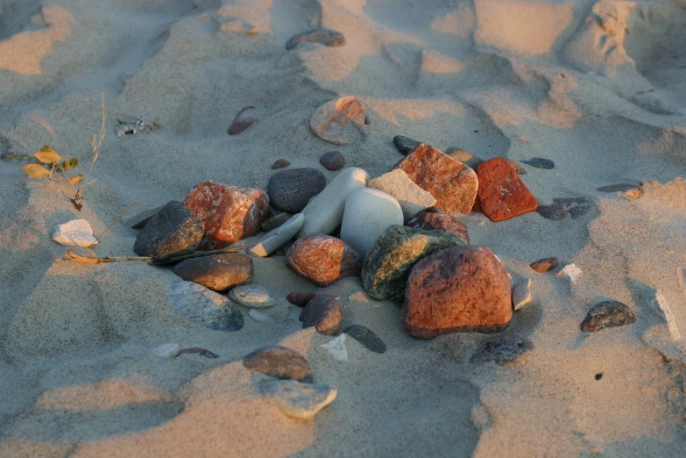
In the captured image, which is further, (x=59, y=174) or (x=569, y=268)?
(x=59, y=174)

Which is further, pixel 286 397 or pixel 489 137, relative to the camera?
pixel 489 137

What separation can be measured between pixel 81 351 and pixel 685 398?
1.99 meters

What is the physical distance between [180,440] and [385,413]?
619 millimetres

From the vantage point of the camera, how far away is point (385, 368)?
2.15 metres

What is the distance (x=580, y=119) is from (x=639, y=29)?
1.33 m

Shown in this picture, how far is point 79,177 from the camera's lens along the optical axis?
2953mm

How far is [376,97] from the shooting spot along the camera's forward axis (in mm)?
3709

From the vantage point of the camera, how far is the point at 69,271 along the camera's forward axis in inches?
94.3

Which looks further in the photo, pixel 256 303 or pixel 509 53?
pixel 509 53

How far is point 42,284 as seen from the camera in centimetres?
234

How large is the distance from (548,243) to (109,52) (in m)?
3.12

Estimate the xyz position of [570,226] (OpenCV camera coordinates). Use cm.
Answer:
(101, -1, 284)

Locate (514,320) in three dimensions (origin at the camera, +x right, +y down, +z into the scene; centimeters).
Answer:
(62, 33, 233)

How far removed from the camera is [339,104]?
3.42 meters

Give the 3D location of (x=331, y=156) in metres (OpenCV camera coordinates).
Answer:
(-0.06, -0.36, 3.21)

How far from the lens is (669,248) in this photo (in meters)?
2.69

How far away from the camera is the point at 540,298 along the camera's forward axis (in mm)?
2396

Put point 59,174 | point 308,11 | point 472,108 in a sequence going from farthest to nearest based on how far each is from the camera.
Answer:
point 308,11 > point 472,108 > point 59,174

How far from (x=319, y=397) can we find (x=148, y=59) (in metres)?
2.92

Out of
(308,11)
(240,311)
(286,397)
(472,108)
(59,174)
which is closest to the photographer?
(286,397)

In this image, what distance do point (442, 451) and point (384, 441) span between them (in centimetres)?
17

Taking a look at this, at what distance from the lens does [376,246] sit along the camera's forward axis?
8.10 ft
